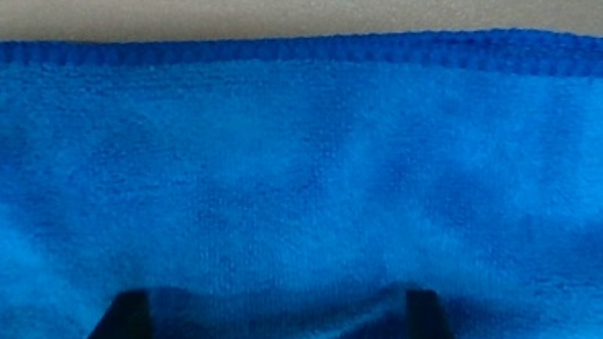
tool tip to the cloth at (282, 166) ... 0.045 meters
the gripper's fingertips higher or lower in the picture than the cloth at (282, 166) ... lower
